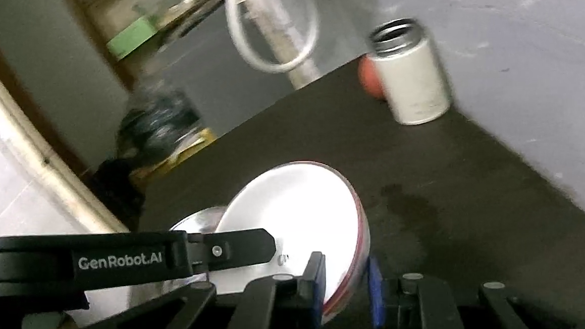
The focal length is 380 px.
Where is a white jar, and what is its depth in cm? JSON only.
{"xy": [405, 60], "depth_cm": 36.1}
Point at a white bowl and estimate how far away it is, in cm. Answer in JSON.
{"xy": [304, 204], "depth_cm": 17.3}
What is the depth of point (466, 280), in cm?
25.4
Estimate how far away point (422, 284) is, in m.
0.092
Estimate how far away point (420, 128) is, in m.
0.406
